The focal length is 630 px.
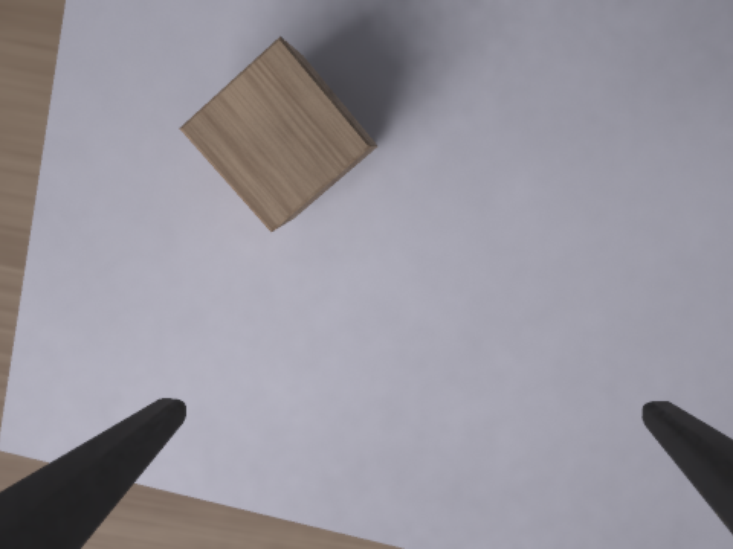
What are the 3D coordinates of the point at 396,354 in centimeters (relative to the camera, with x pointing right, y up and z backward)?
(1.3, -3.4, -26.6)

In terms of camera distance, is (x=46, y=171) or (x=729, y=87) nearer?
(x=729, y=87)

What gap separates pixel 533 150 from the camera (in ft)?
0.81

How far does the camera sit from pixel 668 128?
0.24m

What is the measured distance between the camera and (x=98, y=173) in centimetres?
26.0

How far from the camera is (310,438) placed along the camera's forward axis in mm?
277

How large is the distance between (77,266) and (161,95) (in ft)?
0.26

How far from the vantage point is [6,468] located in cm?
29.1

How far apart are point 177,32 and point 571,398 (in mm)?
219

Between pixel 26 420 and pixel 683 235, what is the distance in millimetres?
290

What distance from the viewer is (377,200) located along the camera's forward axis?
0.25 m

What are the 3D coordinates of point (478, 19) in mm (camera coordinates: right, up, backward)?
(43, 98, -237)

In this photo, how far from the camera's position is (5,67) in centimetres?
25.6

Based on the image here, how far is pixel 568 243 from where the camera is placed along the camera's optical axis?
0.25 metres

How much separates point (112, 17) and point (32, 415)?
171 millimetres
